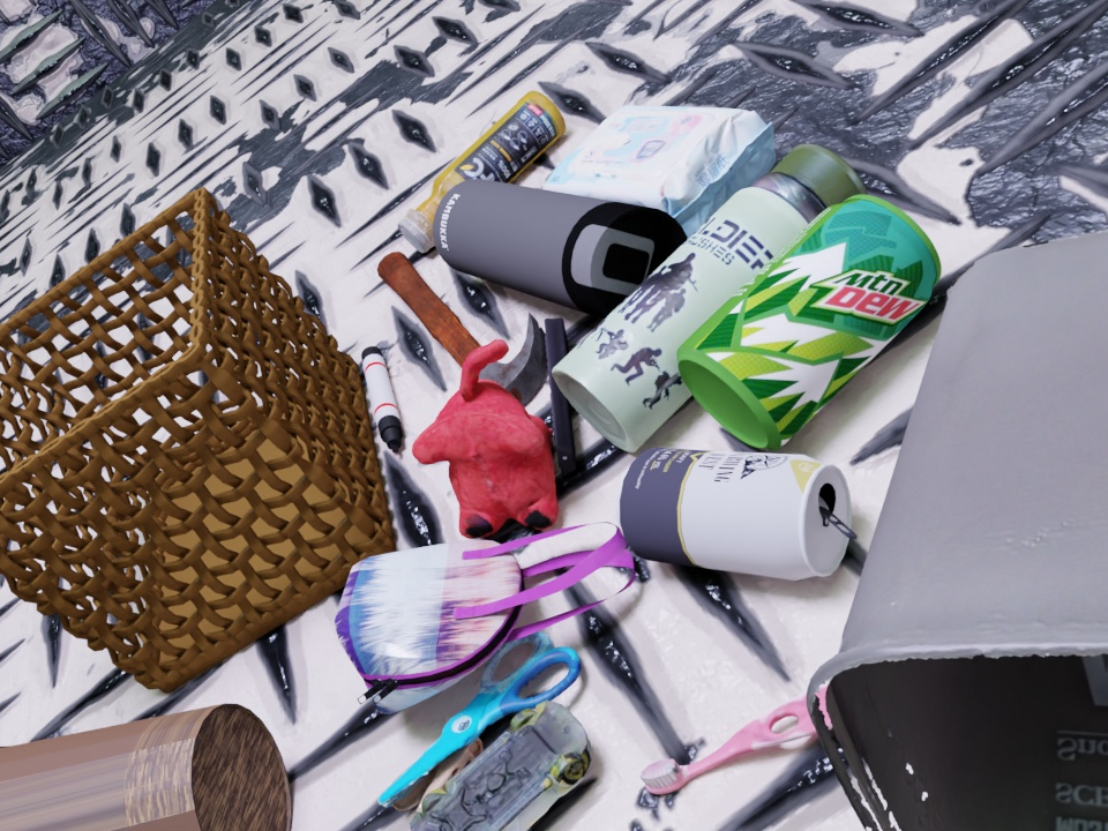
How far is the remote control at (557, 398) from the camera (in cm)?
74.5
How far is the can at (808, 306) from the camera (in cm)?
62.4
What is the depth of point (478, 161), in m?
0.986
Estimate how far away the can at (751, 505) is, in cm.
56.9
